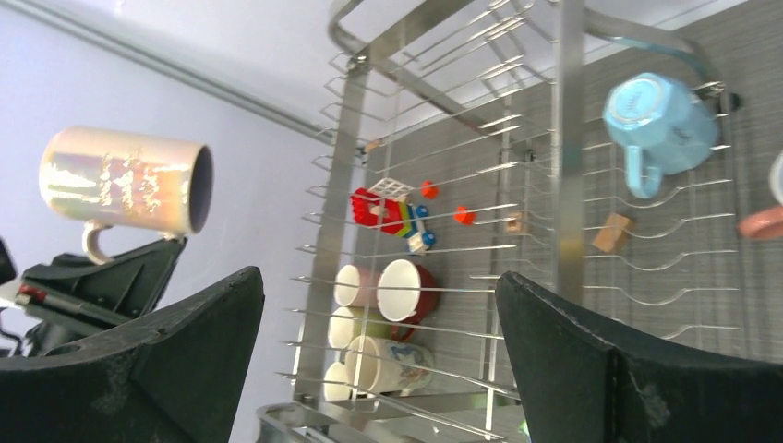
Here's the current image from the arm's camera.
Input: How much farther forward along the tool axis is the cup at (x=121, y=179) than the fingertips? Use a full sentence.
Output: The approach depth from the fingertips to the cup at (x=121, y=179) is about 16.3 centimeters.
Input: Euclidean distance, fingertips → the light blue mug? Use a full sentence.
Output: The light blue mug sits 37.2 centimeters from the gripper's fingertips.
Input: Is the cup at (x=121, y=179) on the gripper's right or left side? Use a full sentence.
Output: Compared with the jaws, the cup at (x=121, y=179) is off to the left.
